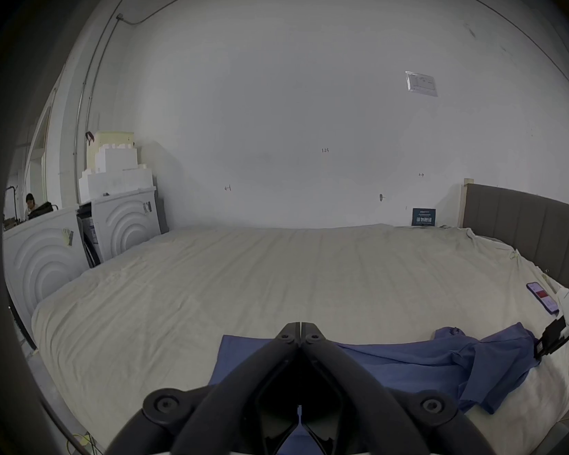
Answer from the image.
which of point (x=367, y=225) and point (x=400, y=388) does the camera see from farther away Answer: Farther: point (x=367, y=225)
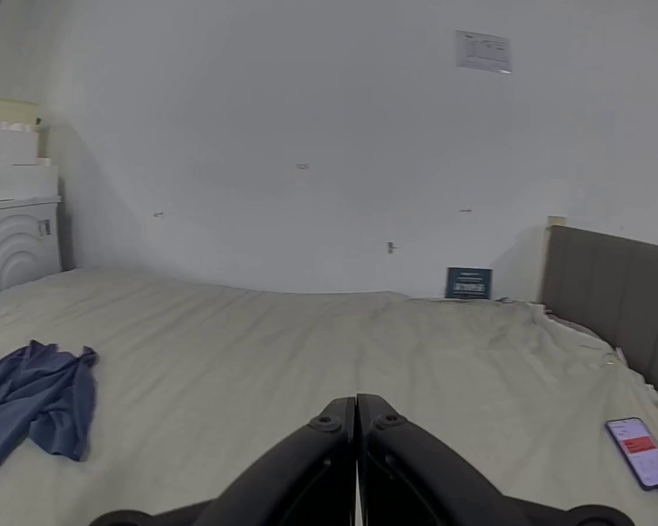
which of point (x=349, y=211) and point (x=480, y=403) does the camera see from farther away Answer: Farther: point (x=349, y=211)
